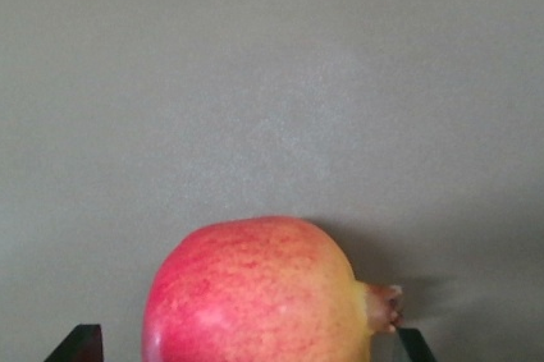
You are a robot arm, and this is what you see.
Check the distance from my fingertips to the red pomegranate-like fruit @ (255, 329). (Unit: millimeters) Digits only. 31
